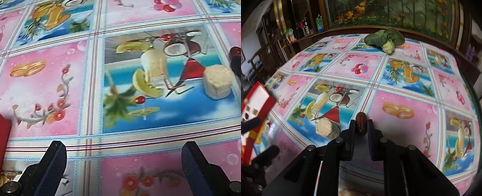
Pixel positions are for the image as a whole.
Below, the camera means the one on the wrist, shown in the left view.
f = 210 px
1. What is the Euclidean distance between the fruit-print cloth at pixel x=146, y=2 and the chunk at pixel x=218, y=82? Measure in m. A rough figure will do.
Approx. 0.19 m
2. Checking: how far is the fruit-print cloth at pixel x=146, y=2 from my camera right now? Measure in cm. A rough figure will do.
Approx. 29 cm
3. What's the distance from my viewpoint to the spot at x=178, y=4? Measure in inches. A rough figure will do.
Approx. 11 in
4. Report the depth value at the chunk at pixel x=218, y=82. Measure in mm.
Approx. 163 mm
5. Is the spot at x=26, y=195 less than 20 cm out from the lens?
Yes
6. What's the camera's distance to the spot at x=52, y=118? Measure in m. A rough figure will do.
Approx. 0.20 m
